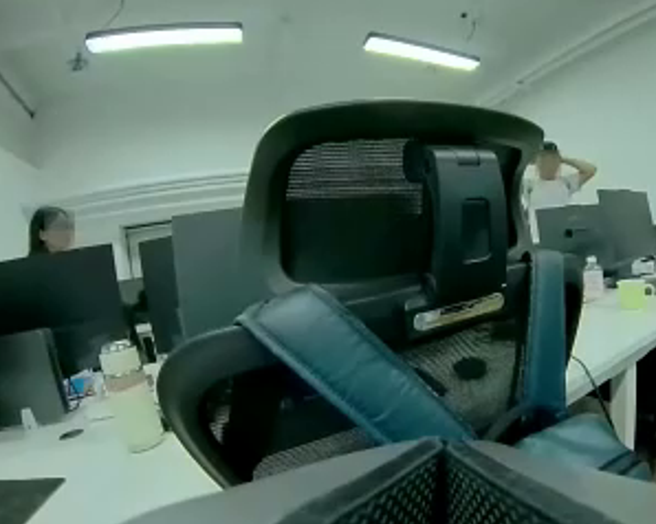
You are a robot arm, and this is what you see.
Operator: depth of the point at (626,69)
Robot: 1.85 metres
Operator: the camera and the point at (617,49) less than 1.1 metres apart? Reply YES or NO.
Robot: NO
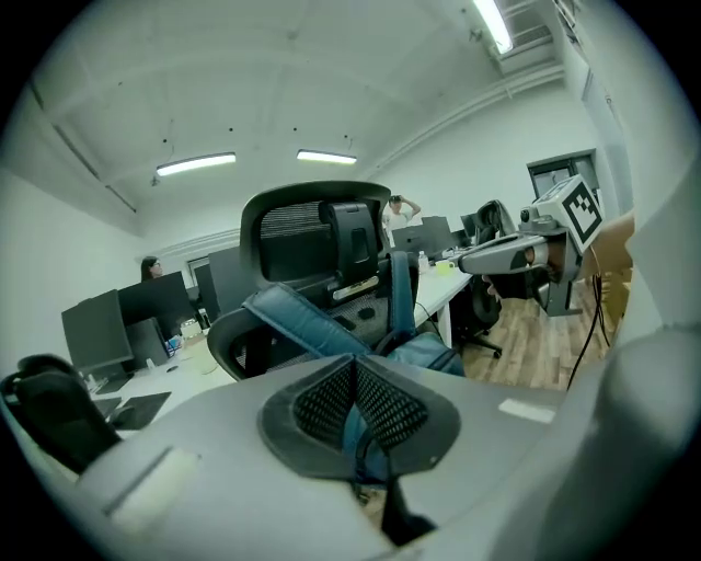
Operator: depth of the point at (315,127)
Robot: 2.14 metres
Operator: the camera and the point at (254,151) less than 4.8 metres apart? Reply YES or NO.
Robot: YES
